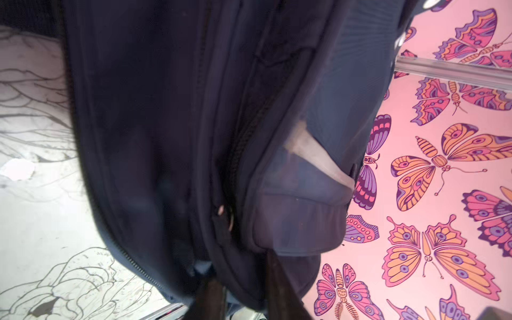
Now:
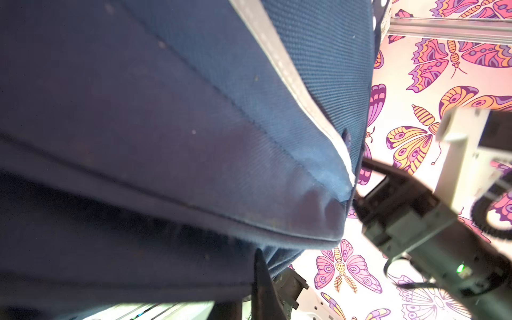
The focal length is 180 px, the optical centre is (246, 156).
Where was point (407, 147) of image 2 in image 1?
[411, 176]
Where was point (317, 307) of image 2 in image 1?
out of view
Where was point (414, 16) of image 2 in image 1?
[417, 57]
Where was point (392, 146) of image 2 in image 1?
[396, 174]
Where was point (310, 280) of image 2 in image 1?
[309, 305]
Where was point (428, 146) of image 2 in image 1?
[431, 177]
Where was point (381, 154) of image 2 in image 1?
[386, 181]
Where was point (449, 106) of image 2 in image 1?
[451, 141]
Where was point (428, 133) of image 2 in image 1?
[431, 164]
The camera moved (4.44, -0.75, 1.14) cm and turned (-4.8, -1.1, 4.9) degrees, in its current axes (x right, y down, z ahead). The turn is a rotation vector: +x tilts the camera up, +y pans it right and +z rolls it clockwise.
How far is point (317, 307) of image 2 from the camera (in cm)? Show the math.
In image 1: out of view, so can't triangulate
Depth ~ 39.6 cm
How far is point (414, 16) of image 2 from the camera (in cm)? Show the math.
In image 1: (417, 57)
Lens distortion: small, but non-square pixels can throw off triangulation
Depth ~ 56.0 cm
